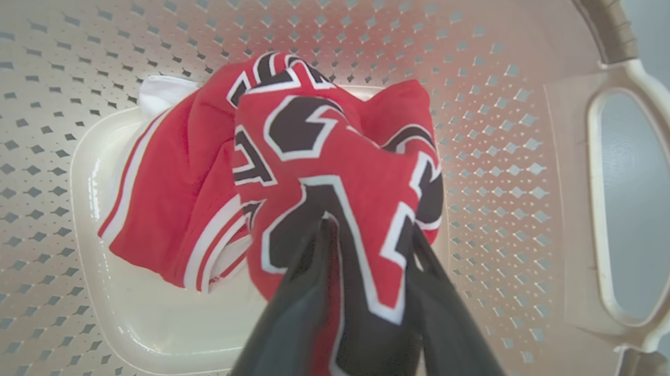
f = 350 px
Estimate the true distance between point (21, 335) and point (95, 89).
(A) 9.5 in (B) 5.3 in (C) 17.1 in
B
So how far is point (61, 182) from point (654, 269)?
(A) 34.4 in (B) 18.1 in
B
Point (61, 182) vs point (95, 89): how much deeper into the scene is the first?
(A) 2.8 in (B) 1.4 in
B
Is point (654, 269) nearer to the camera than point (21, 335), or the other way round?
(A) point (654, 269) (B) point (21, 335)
B
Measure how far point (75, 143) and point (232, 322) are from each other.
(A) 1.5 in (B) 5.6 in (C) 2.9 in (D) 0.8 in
B
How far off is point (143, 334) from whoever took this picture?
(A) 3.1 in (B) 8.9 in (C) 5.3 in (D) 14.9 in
B
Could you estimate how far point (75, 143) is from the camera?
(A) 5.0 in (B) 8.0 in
B
